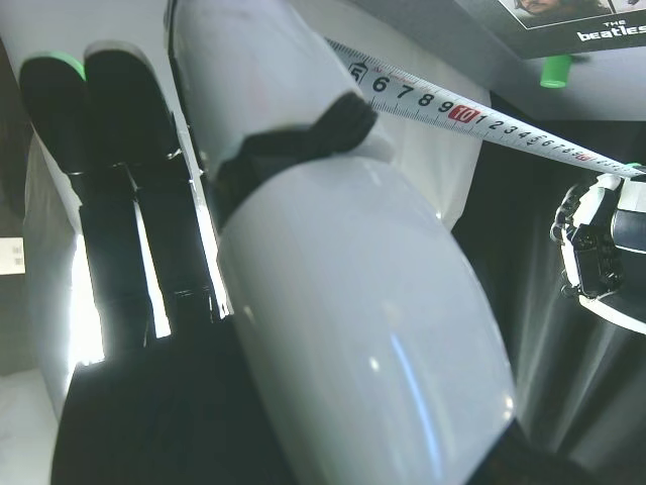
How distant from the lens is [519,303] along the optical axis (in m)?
0.834

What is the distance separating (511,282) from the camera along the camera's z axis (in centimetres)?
82.3
